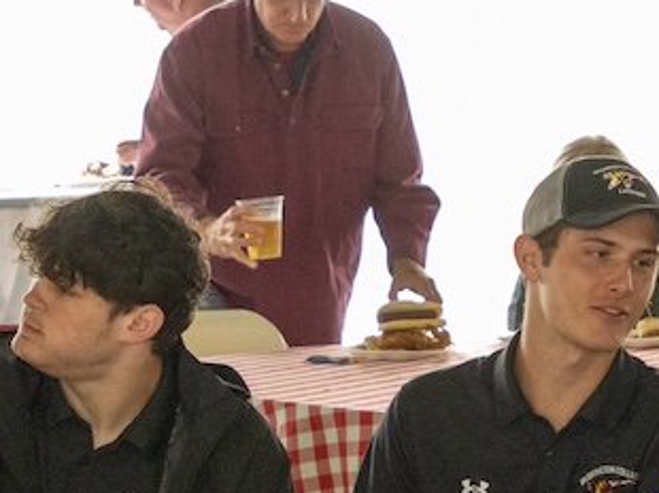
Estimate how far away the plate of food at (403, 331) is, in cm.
576.6
